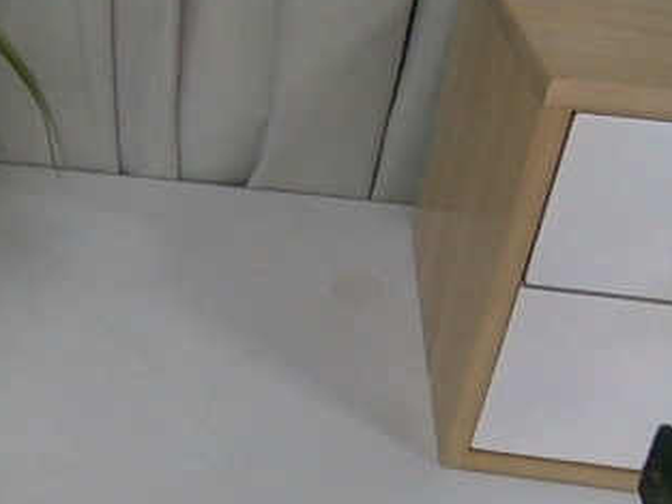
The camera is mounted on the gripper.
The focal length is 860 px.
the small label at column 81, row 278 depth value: no small label visible
